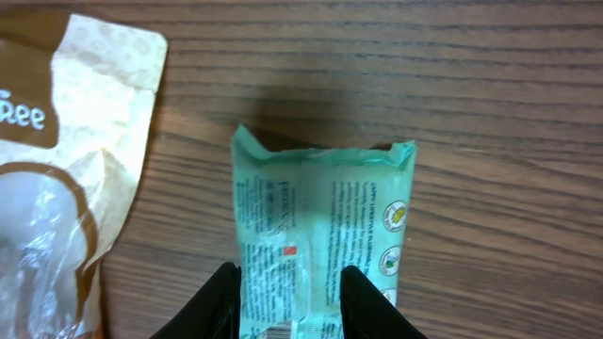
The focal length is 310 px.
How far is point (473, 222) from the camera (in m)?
0.149
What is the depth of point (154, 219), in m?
0.159
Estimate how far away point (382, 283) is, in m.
0.131
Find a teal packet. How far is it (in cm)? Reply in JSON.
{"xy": [323, 198], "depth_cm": 11.9}
